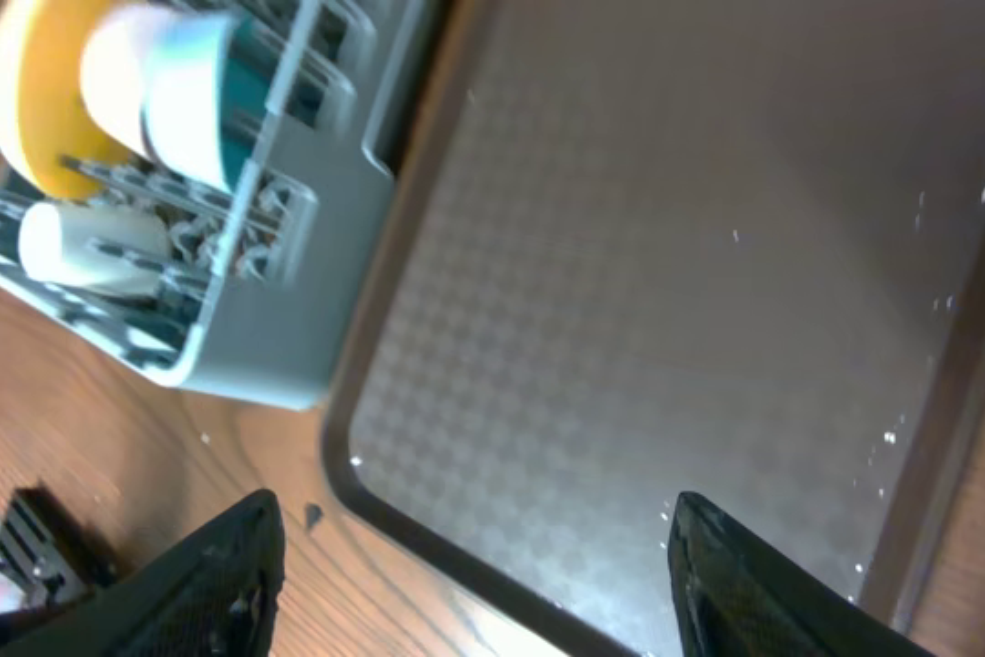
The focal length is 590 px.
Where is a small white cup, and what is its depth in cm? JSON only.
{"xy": [62, 227], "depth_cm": 42.4}
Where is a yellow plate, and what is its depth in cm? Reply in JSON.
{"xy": [46, 128], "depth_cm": 41.9}
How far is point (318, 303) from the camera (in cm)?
37.5
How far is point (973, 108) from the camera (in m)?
0.237
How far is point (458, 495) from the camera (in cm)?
32.7
